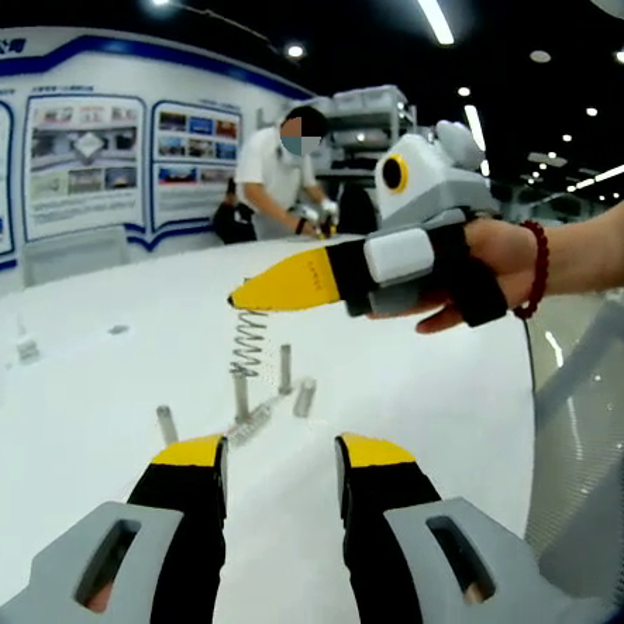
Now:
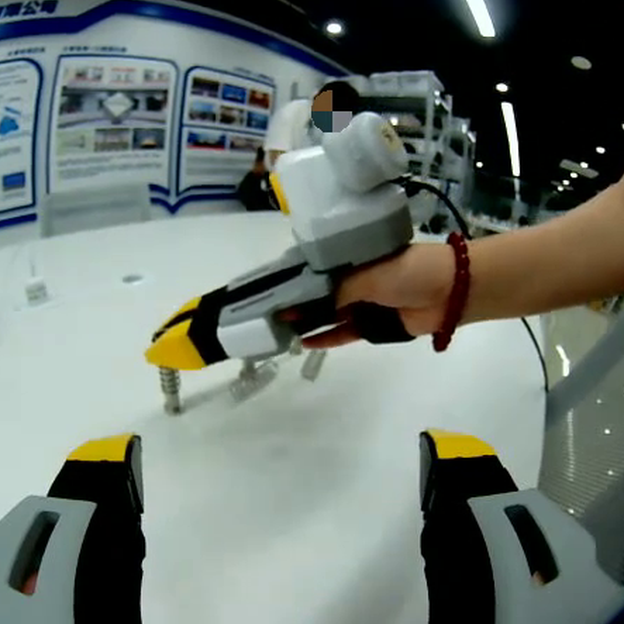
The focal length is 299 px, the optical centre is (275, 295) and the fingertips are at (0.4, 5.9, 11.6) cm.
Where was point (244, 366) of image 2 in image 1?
[239, 412]
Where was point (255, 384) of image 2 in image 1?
[251, 428]
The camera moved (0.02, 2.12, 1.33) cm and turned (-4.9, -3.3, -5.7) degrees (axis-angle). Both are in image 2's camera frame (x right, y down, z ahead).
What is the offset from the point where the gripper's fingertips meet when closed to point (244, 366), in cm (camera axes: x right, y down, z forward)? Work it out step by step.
Match in image 1: (239, 412)
Lens distortion: too large to triangulate
Depth: about 26.7 cm
Right of the camera: about -2.9 cm
Down from the camera: about 6.5 cm
Offset = (right, down, depth) - fingertips = (-2.9, 6.5, 26.7) - (0.4, 5.9, 11.6) = (-3.3, 0.6, 15.1) cm
Between the fingers? no
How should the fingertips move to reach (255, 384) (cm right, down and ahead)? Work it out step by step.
Match in image 1: (251, 428)
Lens distortion: too large to triangulate
Depth: about 26.0 cm
Right of the camera: about -1.8 cm
Down from the camera: about 8.0 cm
Offset = (right, down, depth) - fingertips = (-1.8, 8.0, 26.0) - (0.4, 5.9, 11.6) = (-2.2, 2.1, 14.4) cm
Between the fingers? no
